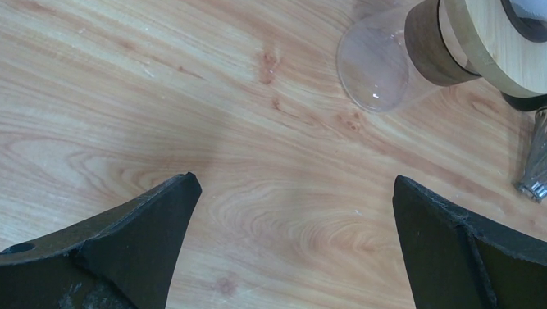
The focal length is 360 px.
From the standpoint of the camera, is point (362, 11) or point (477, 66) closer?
point (477, 66)

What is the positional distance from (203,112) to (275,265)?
0.127m

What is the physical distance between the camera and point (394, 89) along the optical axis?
33.0cm

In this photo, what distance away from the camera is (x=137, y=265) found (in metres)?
0.101

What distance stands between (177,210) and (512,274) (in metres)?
0.106

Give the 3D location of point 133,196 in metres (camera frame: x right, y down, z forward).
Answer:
(-0.092, 0.027, 0.239)

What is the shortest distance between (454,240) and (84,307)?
0.290ft

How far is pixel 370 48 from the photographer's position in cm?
32.3

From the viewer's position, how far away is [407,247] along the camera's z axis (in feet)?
0.419

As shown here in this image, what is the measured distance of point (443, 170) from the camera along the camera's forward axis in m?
0.350

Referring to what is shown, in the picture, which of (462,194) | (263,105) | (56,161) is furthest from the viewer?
(462,194)

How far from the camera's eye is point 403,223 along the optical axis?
0.133 m

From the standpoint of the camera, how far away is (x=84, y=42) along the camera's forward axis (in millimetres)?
233

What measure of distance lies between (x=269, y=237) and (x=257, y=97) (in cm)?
10.8

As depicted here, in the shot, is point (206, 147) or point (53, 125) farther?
point (206, 147)

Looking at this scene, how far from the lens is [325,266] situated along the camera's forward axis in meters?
0.291

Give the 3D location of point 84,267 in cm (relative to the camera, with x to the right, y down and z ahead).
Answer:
(-3.9, 2.3, 7.6)
